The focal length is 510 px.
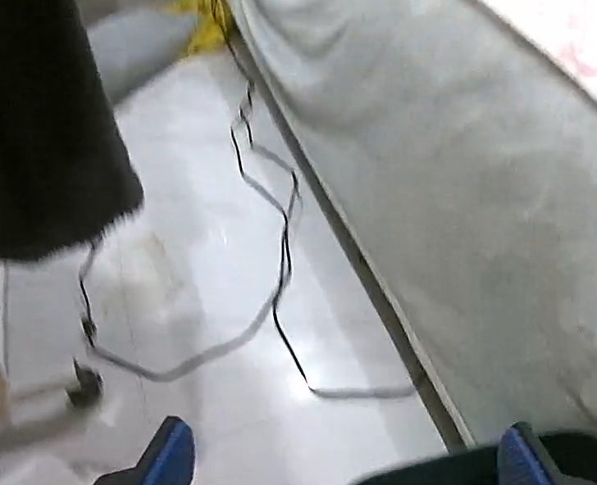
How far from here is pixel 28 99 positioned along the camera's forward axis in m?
0.30

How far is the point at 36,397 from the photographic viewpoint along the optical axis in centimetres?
54.0

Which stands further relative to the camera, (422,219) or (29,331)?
(29,331)

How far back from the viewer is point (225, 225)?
0.80m

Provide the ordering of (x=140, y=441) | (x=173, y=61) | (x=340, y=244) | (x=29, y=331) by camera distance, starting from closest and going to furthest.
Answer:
1. (x=140, y=441)
2. (x=29, y=331)
3. (x=340, y=244)
4. (x=173, y=61)

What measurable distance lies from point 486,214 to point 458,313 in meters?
0.10

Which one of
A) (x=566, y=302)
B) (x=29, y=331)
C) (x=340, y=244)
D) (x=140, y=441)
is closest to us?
(x=566, y=302)

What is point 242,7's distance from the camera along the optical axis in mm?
962

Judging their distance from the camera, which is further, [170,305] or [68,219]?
[170,305]

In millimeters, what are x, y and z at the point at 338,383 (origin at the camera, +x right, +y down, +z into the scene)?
(49, 175, 610)

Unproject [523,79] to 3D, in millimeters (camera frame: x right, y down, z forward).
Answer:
(169, -130, 348)

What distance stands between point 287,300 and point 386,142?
0.28m

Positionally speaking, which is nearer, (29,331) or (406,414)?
(406,414)

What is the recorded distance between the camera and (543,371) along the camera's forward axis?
1.068ft

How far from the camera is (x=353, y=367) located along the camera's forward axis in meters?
0.63

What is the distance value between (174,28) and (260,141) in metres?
0.49

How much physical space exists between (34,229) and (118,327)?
1.073 ft

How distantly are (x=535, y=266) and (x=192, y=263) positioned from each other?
1.737ft

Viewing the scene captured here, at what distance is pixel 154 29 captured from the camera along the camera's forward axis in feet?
3.80

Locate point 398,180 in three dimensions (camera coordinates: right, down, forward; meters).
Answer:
(0.102, -0.065, 0.511)

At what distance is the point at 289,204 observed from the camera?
0.83m

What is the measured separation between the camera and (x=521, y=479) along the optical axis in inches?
3.34

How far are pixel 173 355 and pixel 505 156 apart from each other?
474 mm
